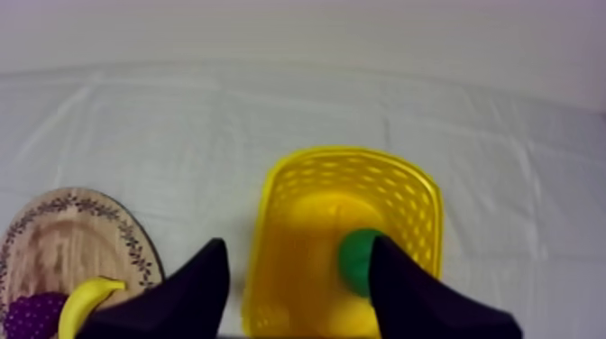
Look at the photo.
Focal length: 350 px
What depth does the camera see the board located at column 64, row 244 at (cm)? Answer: 37.6 centimetres
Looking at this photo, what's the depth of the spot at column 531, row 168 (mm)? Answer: 467 millimetres
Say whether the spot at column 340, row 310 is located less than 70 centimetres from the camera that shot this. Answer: Yes
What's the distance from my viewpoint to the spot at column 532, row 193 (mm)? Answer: 453 millimetres
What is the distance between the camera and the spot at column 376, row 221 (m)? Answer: 0.423 metres
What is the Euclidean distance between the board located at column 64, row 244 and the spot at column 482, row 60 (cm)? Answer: 65.0 centimetres
